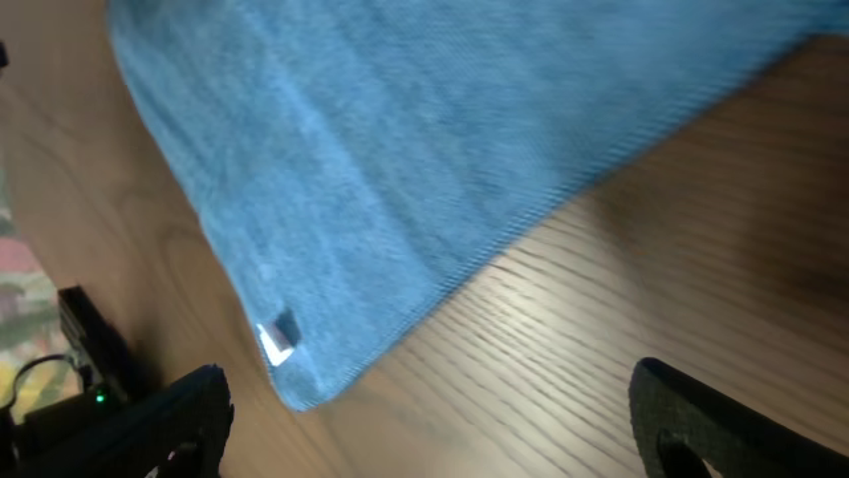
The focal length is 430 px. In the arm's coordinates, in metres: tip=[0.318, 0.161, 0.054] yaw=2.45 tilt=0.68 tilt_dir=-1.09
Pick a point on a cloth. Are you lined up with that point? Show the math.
Cloth: pixel (378, 128)
Spot straight below the gripper: (538, 311)
Gap right in the image ≈ -0.068 m
Gap up in the image ≈ 0.063 m
Image right, in the arm's axes = (cos(yaw), sin(yaw)) = (cos(2.45), sin(2.45)) = (-0.770, 0.638)
Image up, in the arm's axes = (-sin(yaw), cos(yaw)) = (-0.638, -0.770)
Move = gap right × image right + gap up × image up = -0.068 × (-0.770, 0.638) + 0.063 × (-0.638, -0.770) = (0.012, -0.092) m
Target = tip + move = (0.318, 0.161) + (0.012, -0.092) = (0.330, 0.069) m
Length of the move = √(0.012² + (-0.092)²) = 0.093 m
Lined up (within 0.02 m)? 0.093 ≥ 0.02, so no
